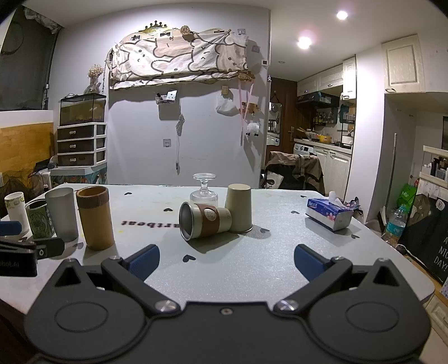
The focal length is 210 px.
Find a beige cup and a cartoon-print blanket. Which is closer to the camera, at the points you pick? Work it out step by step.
Beige cup: pixel (199, 220), depth ≈ 41.3 cm
Cartoon-print blanket: pixel (167, 56), depth ≈ 110.5 cm
Compare the depths: 41.3 < 110.5
Answer: beige cup
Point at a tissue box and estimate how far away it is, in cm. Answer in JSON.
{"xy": [333, 216], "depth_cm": 49.2}
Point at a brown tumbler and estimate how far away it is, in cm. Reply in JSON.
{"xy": [92, 198], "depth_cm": 32.5}
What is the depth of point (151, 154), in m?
1.33
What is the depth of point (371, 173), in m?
1.51
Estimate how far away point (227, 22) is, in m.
1.08
